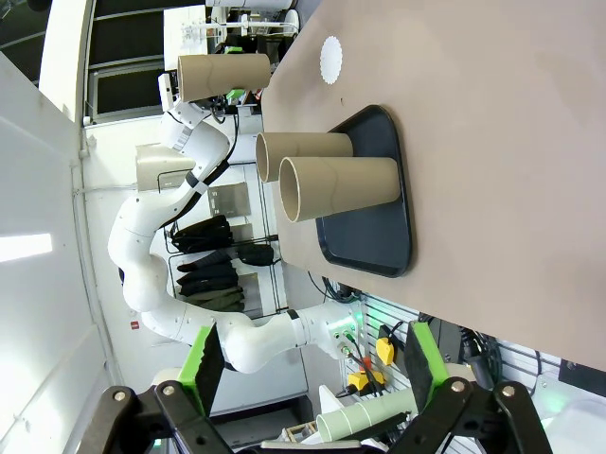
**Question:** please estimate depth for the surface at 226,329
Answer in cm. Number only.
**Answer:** 93.3

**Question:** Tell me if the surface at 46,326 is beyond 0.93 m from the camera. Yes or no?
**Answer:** Yes.

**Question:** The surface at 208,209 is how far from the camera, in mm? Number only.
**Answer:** 4138

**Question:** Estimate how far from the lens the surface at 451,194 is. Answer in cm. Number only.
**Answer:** 38.3

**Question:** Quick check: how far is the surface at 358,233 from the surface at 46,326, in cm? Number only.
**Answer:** 288.8

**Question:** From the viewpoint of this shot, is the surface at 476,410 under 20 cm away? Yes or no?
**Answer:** Yes.

